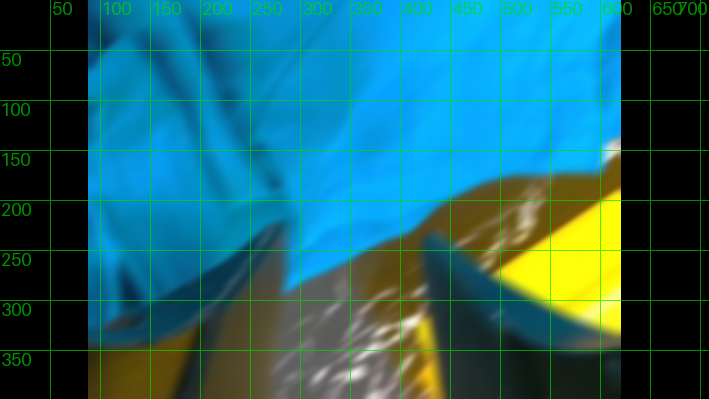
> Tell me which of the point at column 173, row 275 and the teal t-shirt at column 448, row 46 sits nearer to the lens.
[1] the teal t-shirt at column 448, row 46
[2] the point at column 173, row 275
[2]
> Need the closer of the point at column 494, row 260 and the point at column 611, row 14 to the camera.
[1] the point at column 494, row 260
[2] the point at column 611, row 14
[2]
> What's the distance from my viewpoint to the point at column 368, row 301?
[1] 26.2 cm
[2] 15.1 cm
[1]
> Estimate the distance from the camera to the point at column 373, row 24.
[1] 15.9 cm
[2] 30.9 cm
[1]
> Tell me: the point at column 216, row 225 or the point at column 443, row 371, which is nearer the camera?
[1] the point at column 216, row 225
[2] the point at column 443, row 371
[2]
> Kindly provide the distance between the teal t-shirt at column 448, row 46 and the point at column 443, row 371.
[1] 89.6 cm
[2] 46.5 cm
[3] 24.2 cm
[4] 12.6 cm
[4]
